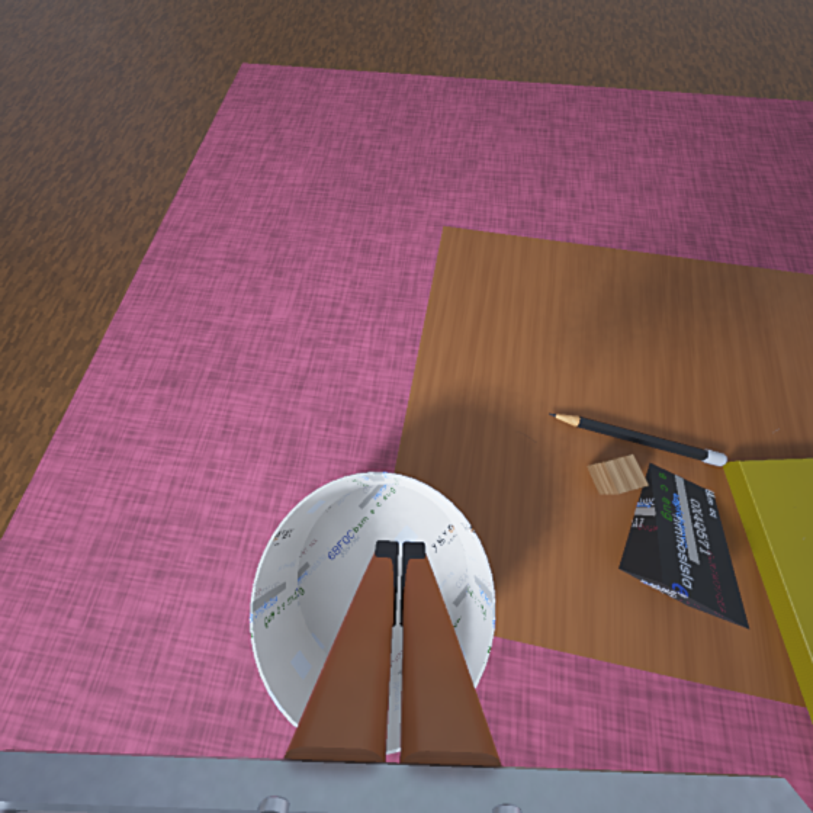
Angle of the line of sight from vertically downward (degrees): 17 deg
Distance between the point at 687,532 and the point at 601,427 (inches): 3.4 inches
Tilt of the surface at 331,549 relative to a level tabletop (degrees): 0 deg
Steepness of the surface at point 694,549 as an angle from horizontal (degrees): 25 deg
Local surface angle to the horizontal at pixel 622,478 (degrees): 1 deg
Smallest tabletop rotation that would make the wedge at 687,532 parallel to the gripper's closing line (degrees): 64 deg
